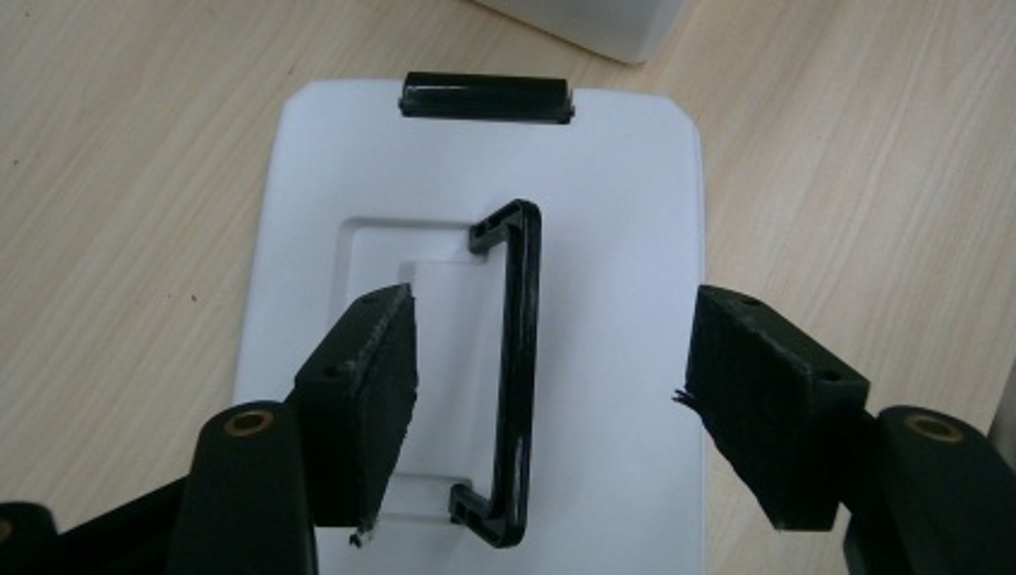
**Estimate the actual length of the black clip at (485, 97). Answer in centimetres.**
6.8

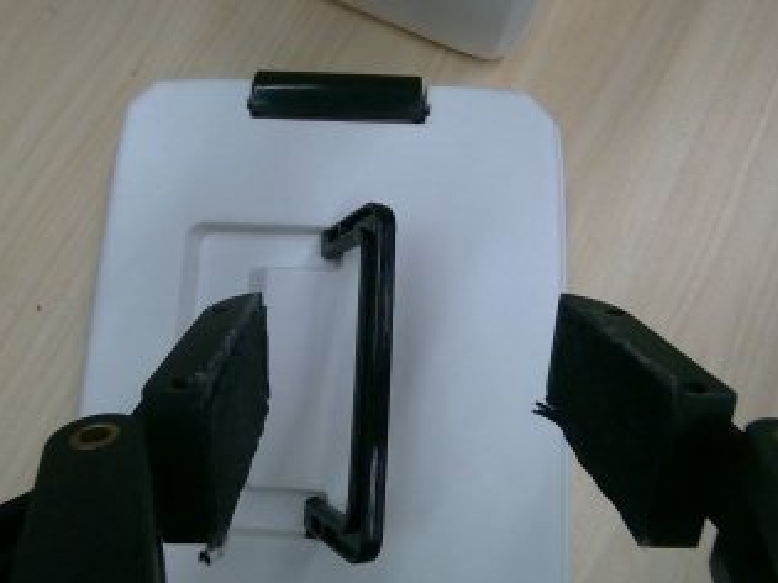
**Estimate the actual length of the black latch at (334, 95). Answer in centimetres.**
6.8

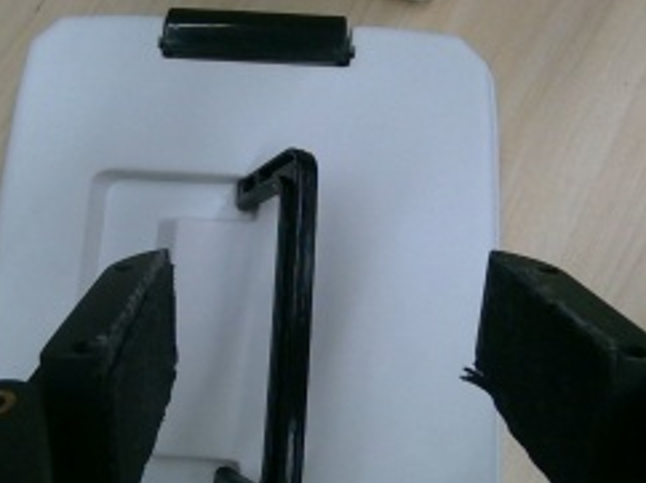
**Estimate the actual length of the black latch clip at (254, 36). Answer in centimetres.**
6.7

